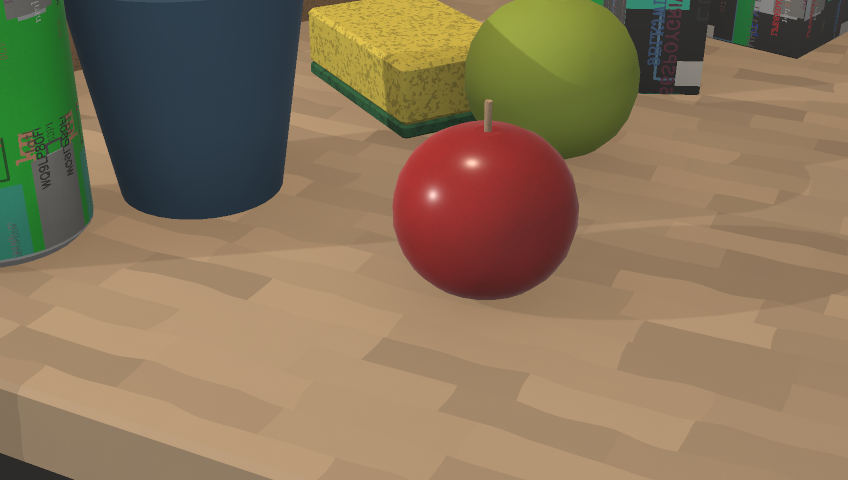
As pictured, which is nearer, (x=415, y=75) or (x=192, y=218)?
(x=192, y=218)

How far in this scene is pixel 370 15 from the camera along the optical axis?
1.820ft

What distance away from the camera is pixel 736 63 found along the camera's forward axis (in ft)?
1.95

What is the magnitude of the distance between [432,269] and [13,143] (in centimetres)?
14.6

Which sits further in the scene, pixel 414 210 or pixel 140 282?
pixel 140 282

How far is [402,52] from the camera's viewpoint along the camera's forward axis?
0.51m

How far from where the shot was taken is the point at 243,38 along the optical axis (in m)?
0.40

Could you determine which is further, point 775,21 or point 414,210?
point 775,21

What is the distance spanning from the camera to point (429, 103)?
0.50 meters

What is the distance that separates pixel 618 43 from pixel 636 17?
9.0cm

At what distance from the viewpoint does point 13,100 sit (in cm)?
37.9

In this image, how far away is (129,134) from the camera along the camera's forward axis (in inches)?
16.57

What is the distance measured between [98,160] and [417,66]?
0.14m

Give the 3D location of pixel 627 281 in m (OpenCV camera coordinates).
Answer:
(0.070, 0.014, 0.399)

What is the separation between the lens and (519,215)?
0.35 metres

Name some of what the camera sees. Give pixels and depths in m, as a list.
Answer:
- sponge [396, 60]: 0.498 m

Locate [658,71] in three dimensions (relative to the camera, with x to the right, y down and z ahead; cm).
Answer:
(11.1, -8.0, 55.0)

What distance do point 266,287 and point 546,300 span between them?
0.311ft
